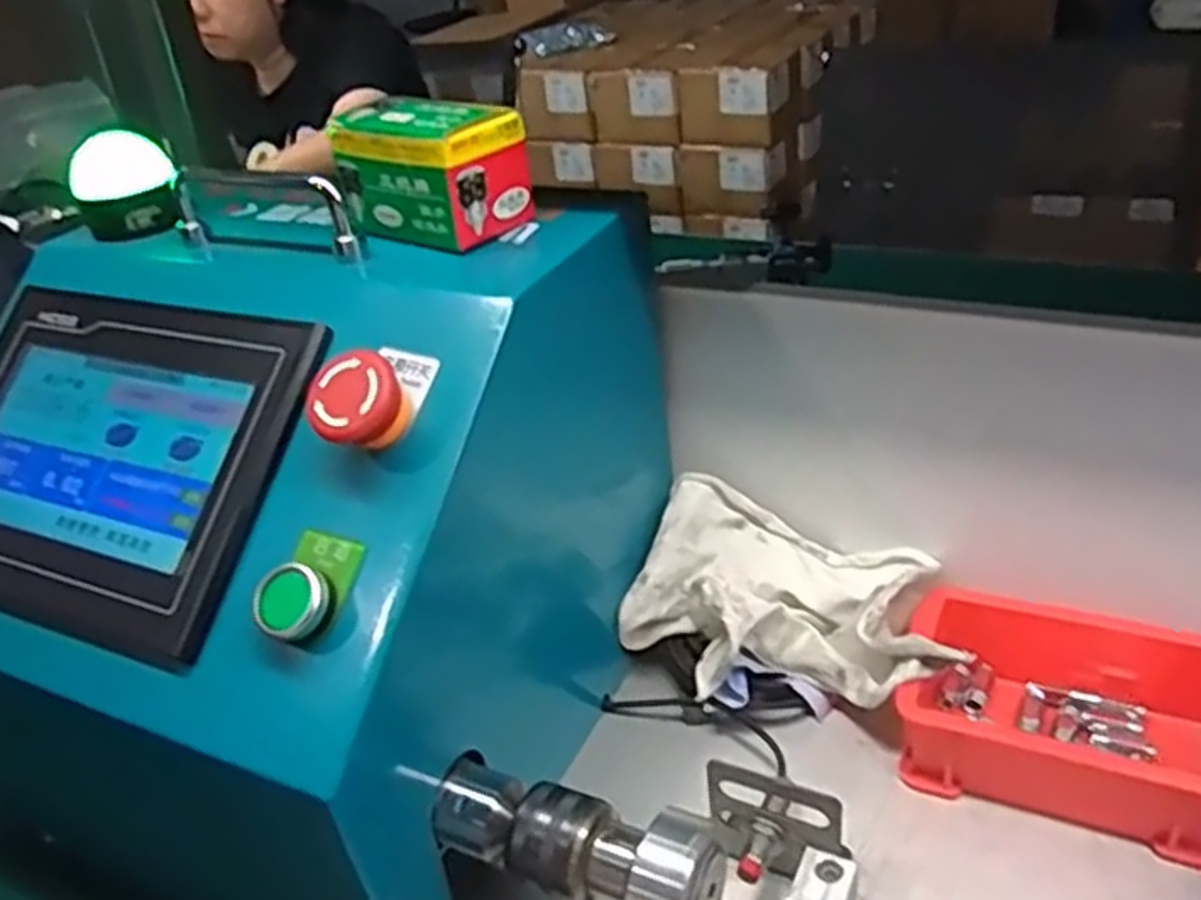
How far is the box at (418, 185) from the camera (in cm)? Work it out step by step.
Opposite edges: (336, 174), (531, 174)
Physical span ≈ 9.0 cm
Span in pixels = 531 − 336 = 195 px
Focal length ≈ 1000 px
Distance from the camera = focal length × physical span / span in pixels = 1000 × 9.0 / 195 = 46.2 cm
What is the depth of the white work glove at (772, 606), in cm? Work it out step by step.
Opposite edges: (652, 541), (972, 658)
Physical span ≈ 18.4 cm
Span in pixels = √((972 − 652)² + (658 − 541)²) = 341 px
Distance from the camera = focal length × physical span / span in pixels = 1000 × 18.4 / 341 = 54.0 cm
